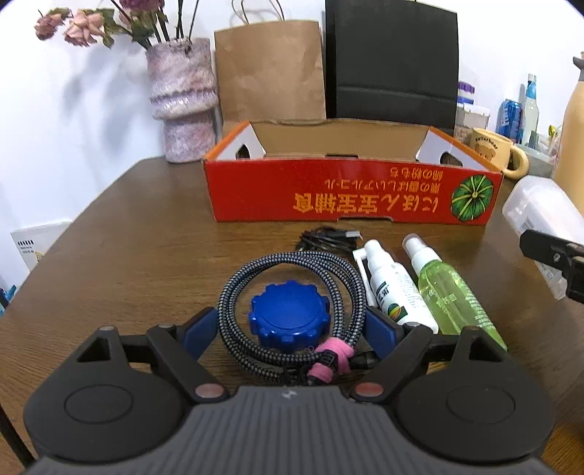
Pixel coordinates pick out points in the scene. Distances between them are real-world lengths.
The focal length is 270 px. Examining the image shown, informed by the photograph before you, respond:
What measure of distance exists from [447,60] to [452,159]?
23.7cm

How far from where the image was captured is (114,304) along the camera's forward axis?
19.3cm

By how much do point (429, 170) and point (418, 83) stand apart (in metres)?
0.300

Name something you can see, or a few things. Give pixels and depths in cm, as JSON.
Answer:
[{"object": "brown wooden table", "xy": [128, 238], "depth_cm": 27.5}, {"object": "pink strap", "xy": [343, 348], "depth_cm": 12.4}]

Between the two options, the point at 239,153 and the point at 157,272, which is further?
the point at 239,153

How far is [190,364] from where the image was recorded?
0.071 meters

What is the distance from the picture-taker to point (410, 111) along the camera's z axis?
436mm

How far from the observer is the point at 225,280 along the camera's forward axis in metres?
0.217

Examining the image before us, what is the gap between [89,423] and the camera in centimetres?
3.6

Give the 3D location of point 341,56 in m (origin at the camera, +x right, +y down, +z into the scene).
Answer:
(0.088, -0.322, 0.383)

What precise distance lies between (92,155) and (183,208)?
48.9 cm

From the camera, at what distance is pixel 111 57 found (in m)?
0.417

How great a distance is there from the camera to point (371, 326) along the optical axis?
5.04 inches

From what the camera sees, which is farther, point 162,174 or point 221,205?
point 162,174

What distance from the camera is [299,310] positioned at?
15.0 centimetres

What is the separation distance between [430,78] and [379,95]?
114 millimetres

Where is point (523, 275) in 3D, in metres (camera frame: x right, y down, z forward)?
(0.235, 0.032, 0.198)

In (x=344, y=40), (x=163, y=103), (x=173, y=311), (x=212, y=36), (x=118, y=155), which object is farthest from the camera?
(x=118, y=155)
